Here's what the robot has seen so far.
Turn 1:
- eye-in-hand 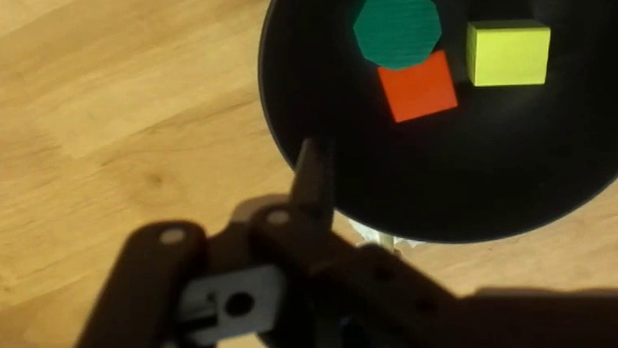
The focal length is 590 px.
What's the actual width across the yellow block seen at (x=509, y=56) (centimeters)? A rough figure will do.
4 cm

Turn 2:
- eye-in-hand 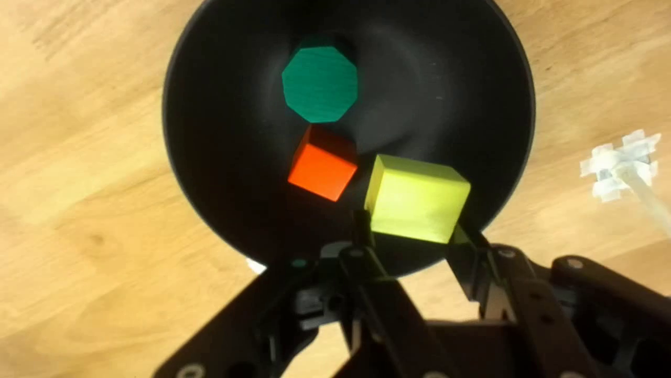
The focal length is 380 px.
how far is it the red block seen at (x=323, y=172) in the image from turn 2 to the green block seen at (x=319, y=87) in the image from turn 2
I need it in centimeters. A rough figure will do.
5 cm

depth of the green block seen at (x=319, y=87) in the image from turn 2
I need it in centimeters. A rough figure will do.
19 cm

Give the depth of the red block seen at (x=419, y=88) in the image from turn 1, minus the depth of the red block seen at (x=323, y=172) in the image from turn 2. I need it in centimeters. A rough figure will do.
7 cm

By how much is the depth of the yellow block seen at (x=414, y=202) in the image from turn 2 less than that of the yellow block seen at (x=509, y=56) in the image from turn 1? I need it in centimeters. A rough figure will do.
13 cm

